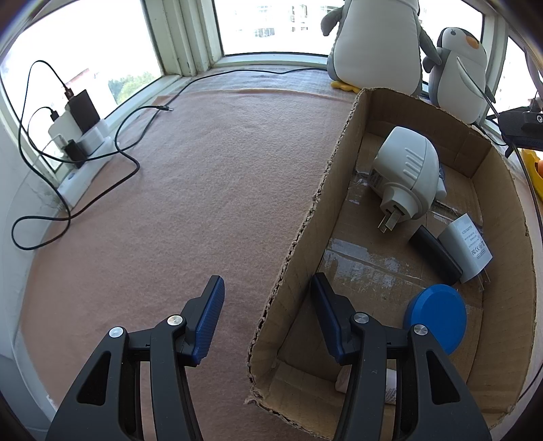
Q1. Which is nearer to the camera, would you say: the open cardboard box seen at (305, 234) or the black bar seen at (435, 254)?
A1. The nearer one is the open cardboard box.

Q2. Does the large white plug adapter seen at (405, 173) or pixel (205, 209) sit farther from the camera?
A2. Pixel (205, 209) is further away.

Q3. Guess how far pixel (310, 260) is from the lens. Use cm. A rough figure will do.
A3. Around 10 centimeters.

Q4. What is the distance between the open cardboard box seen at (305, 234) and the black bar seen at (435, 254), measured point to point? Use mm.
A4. 110 millimeters

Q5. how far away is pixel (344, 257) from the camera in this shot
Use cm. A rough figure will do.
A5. About 13 centimeters.

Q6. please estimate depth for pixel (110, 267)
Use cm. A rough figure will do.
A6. Approximately 15 centimeters.

